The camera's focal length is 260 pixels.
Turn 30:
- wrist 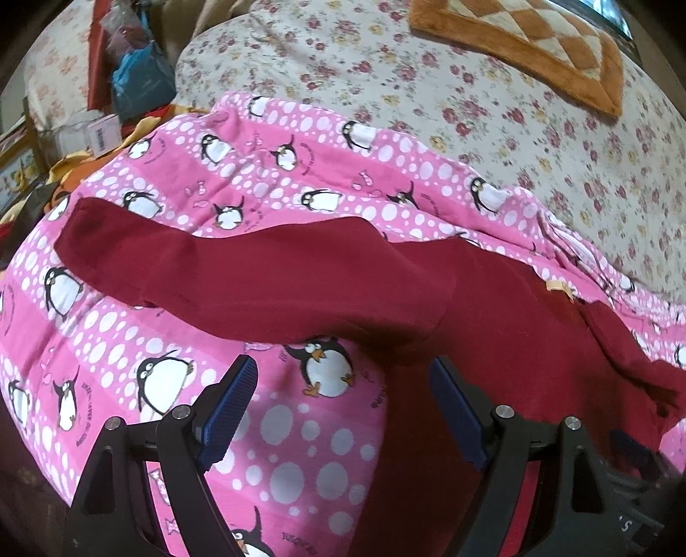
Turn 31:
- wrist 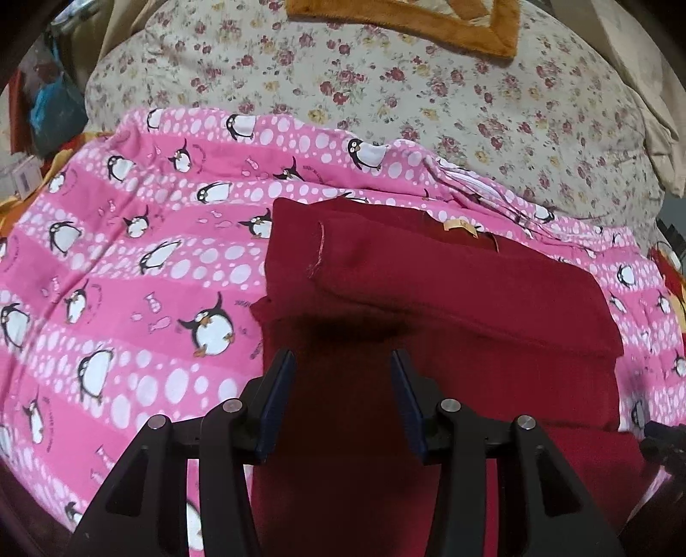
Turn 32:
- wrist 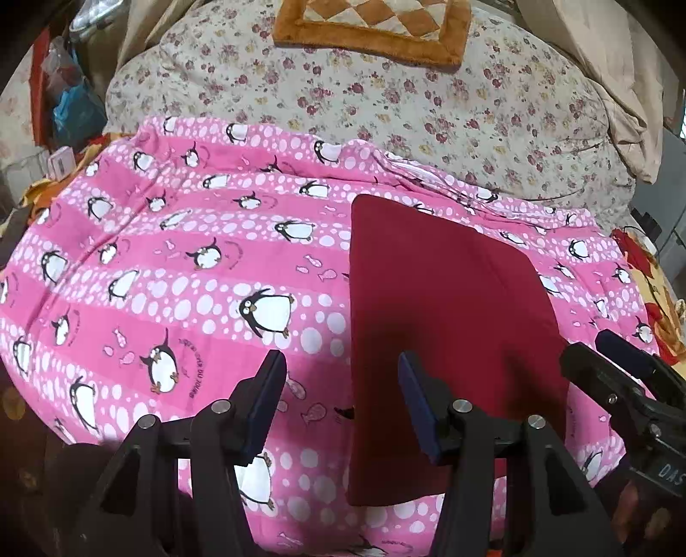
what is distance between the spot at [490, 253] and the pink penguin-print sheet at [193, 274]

Around 314 mm.

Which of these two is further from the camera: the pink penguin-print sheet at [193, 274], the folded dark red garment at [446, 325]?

The pink penguin-print sheet.

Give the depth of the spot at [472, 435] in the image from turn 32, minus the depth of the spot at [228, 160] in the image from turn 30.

-252 mm.

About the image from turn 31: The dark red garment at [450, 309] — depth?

Around 187 mm.

